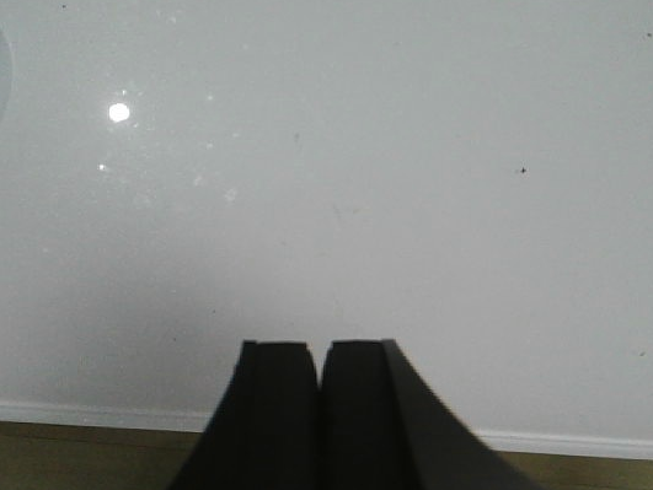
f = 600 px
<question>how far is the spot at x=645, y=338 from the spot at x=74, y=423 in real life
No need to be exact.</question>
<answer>33 centimeters.</answer>
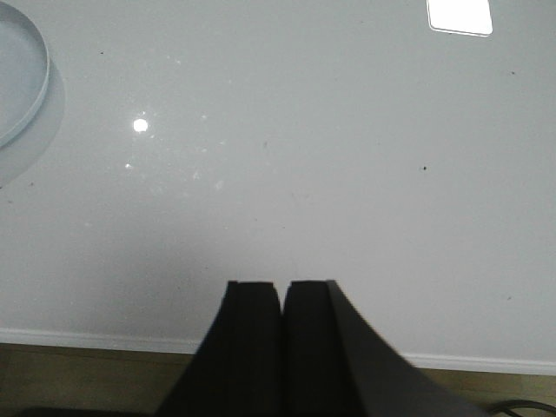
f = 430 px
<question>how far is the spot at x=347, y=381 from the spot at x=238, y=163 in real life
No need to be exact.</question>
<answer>32 centimeters.</answer>
